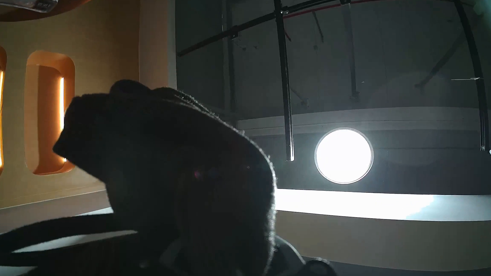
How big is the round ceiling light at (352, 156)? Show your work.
Actual span ≈ 43.4 cm
Endpoints: (314, 156), (373, 156)
Span in the image = 373 - 314 = 59 px
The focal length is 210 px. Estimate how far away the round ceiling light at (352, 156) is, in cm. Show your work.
Depth = focal length × actual span / span in the image = 210 × 43.4 / 59 = 154.5 cm
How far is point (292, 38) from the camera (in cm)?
320.3
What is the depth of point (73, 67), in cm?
144.4
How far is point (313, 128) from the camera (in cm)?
304.7
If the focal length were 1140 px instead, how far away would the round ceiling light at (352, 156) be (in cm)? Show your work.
Depth = focal length × actual span / span in the image = 1140 × 43.4 / 59 = 838.6 cm
